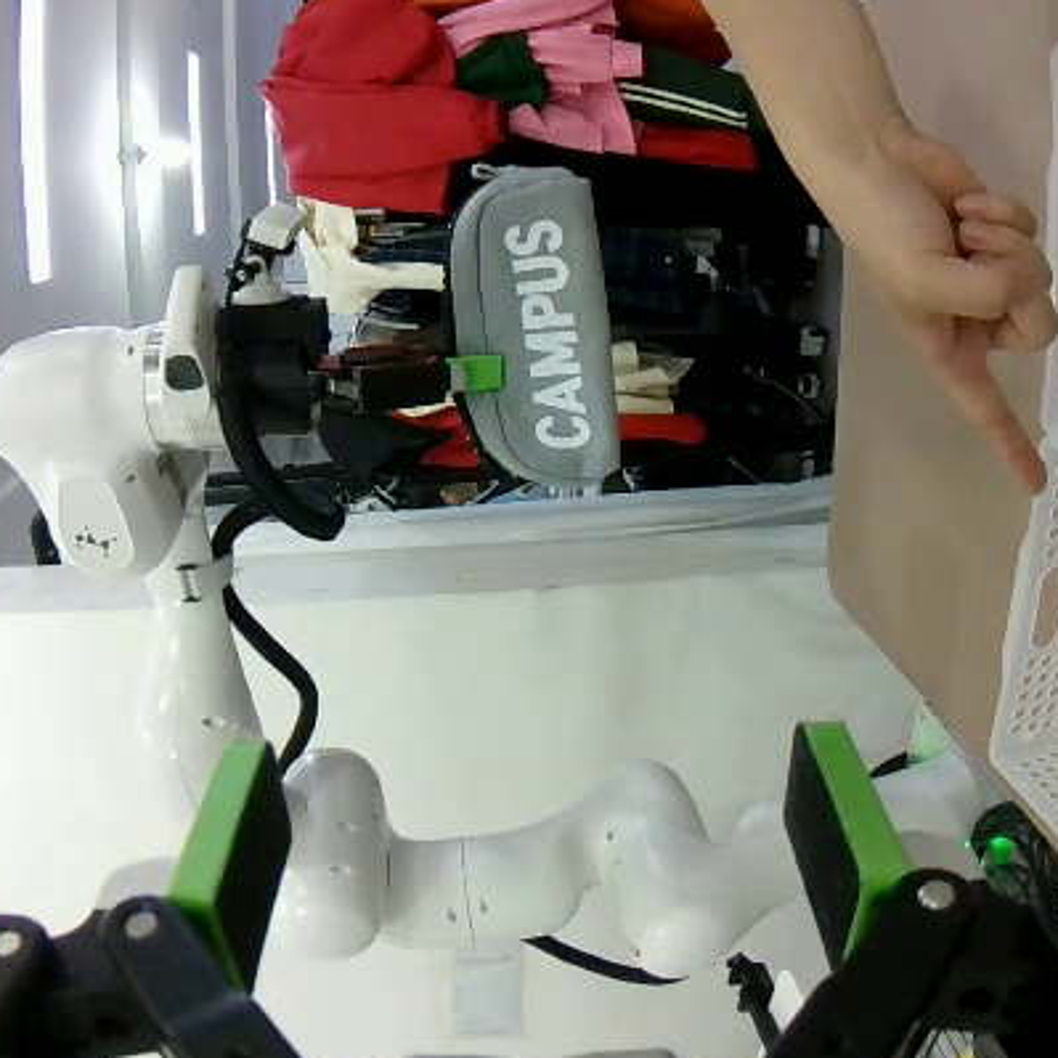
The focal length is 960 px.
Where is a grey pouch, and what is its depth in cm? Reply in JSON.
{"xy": [529, 295], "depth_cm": 60.0}
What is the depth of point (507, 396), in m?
0.620
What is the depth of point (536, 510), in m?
2.359
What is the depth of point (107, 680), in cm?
182.8
